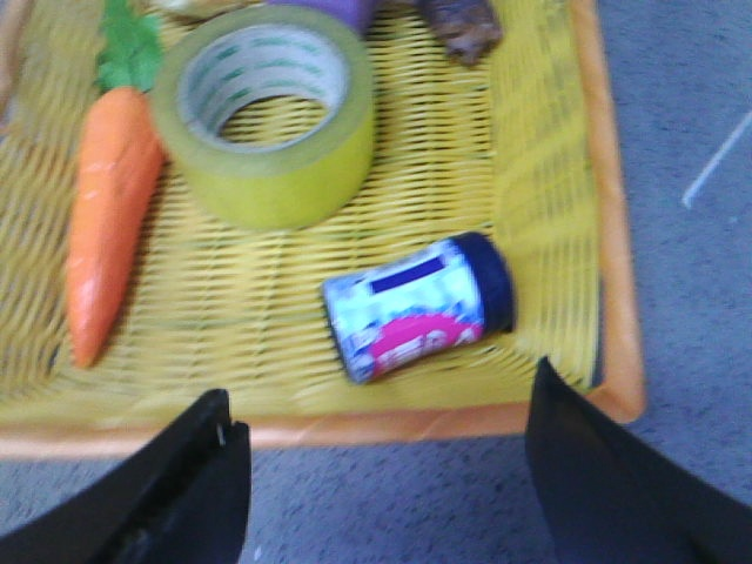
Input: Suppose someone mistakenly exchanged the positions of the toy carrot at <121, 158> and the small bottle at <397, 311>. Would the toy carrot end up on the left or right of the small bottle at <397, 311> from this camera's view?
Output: Right.
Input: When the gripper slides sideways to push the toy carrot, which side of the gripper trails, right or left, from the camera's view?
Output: Right.
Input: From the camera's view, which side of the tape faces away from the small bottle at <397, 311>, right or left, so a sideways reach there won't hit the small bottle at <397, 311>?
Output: Left.
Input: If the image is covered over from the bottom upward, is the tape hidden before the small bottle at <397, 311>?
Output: No.
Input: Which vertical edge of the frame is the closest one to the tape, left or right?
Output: Left.
